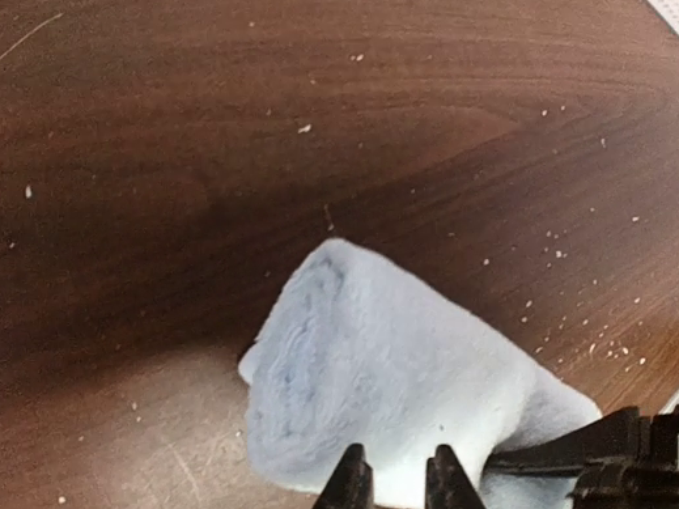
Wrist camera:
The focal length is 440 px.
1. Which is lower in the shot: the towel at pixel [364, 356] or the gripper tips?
the gripper tips
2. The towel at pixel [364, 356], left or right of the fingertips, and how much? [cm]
left by 1.0 cm
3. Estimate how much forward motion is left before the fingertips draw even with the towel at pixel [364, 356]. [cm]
around 3.5 cm
